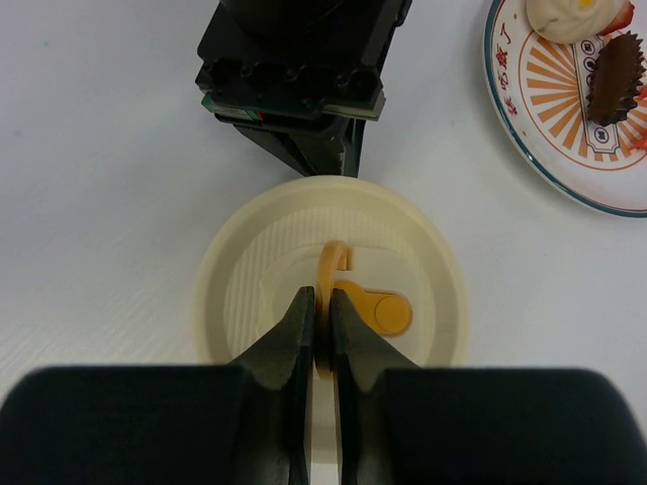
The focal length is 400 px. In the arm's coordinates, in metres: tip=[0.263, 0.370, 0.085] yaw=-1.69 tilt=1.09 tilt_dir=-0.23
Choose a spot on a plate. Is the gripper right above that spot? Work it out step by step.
Plate: pixel (264, 253)
Where the gripper would land: (322, 298)
Gap right in the image ≈ -0.021 m
Gap up in the image ≈ 0.020 m
Image right, in the arm's axes = (cos(yaw), sin(yaw)) = (cos(-1.69), sin(-1.69)) = (-0.119, -0.993)
Image up, in the arm's axes = (-sin(yaw), cos(yaw)) = (0.993, -0.119)
Move = gap right × image right + gap up × image up = -0.021 × (-0.119, -0.993) + 0.020 × (0.993, -0.119) = (0.022, 0.018) m
Target = tip + move = (0.263, 0.370) + (0.022, 0.018) = (0.285, 0.388) m
Length of the move = √(0.022² + 0.018²) = 0.028 m
Lined up (within 0.02 m)? 0.028 ≥ 0.02, so no
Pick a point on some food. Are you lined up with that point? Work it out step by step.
Food: pixel (619, 71)
Where the gripper would land: (322, 298)
Gap right in the image ≈ 0.217 m
Gap up in the image ≈ 0.160 m
Image right, in the arm's axes = (cos(yaw), sin(yaw)) = (cos(-1.69), sin(-1.69)) = (-0.119, -0.993)
Image up, in the arm's axes = (-sin(yaw), cos(yaw)) = (0.993, -0.119)
Move = gap right × image right + gap up × image up = 0.217 × (-0.119, -0.993) + 0.160 × (0.993, -0.119) = (0.133, -0.235) m
Target = tip + move = (0.263, 0.370) + (0.133, -0.235) = (0.396, 0.135) m
Length of the move = √(0.133² + (-0.235)²) = 0.270 m
Lined up (within 0.02 m)? 0.270 ≥ 0.02, so no
